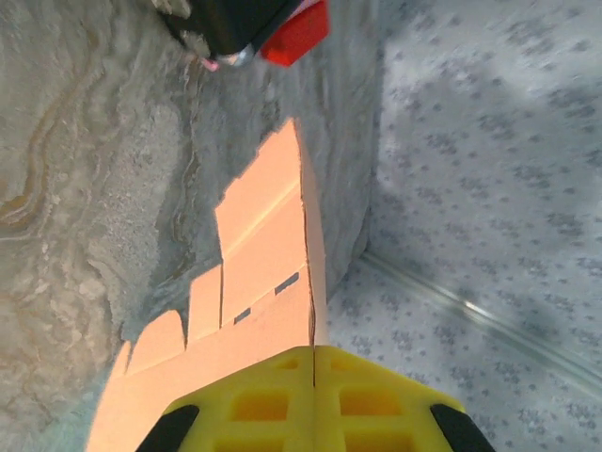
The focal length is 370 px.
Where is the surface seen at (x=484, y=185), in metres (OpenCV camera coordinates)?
(0.269, -0.062, 0.550)

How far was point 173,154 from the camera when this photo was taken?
0.286 m

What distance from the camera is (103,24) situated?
0.207 meters

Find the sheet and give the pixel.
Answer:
(264, 245)

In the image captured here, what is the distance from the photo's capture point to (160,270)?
332 millimetres

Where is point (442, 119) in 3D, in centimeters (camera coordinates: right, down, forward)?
(19.2, -15.1, 51.6)

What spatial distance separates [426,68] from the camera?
1.563 ft

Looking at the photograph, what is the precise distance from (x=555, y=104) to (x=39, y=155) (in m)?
0.490

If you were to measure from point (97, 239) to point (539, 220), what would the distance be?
0.561 meters

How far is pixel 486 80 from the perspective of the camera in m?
0.441

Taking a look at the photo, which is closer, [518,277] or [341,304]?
[518,277]

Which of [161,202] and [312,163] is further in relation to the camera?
[312,163]

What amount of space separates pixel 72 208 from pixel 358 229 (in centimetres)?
54.5

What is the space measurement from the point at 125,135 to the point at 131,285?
13.2 cm

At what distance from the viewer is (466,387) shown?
0.699m

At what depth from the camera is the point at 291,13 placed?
0.232 meters

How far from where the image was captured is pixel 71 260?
25.7cm

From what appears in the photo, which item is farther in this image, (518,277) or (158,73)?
(518,277)
